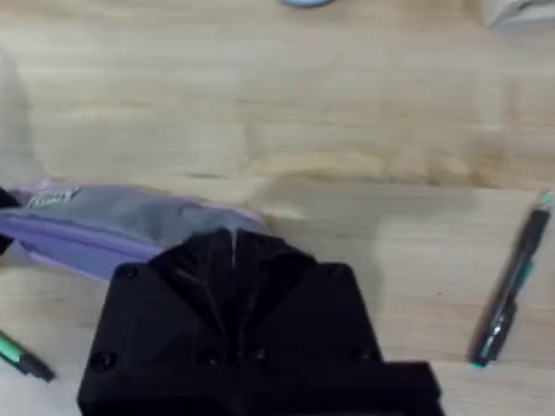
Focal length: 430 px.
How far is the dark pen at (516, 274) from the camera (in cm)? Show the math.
Physical size ≈ 14.7 cm
Edge pixels: (478, 365), (551, 193)
Apparent size = √((551 − 478)² + (365 − 193)²) = 187 px
Distance = focal length × physical size / apparent size = 430 × 14.7 / 187 = 33.8 cm
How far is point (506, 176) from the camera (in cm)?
34.3
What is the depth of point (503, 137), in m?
0.345
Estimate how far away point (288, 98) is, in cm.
36.5
